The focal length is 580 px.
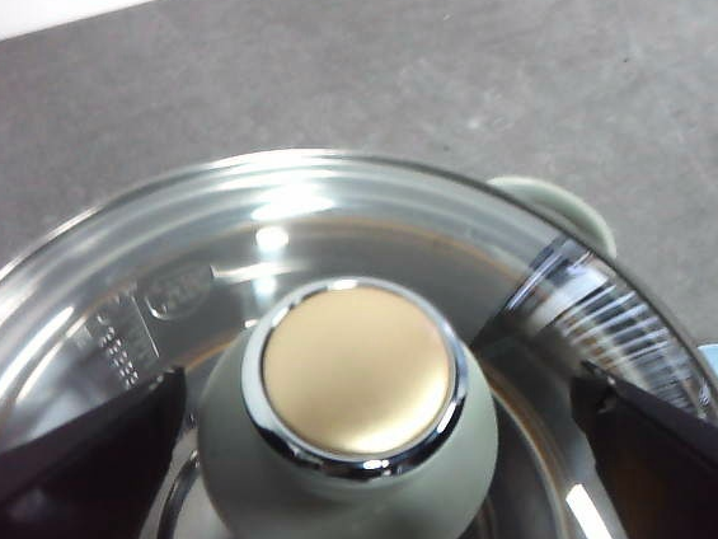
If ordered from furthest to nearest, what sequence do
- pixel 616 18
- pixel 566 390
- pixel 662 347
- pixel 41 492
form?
pixel 616 18
pixel 566 390
pixel 662 347
pixel 41 492

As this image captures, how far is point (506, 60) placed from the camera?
1.695 ft

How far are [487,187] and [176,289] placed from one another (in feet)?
0.42

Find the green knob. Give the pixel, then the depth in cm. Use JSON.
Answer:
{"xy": [356, 380], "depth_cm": 12.1}

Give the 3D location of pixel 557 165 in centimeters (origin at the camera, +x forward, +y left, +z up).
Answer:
(43.9, -15.3, 8.0)

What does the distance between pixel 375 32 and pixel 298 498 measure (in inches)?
19.26

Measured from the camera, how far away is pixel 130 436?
0.350 ft

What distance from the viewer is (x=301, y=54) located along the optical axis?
504 millimetres

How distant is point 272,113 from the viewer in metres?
0.45

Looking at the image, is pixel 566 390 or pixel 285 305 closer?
pixel 285 305

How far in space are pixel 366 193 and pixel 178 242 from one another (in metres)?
0.07

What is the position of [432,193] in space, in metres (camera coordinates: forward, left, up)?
(0.231, -0.030, 0.031)

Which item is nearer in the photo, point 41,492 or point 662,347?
point 41,492

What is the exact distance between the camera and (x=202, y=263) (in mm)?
213

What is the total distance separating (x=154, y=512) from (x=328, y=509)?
147mm

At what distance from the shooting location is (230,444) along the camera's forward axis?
5.07 inches

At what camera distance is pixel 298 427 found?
115mm

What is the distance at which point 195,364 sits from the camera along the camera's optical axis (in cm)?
20.7
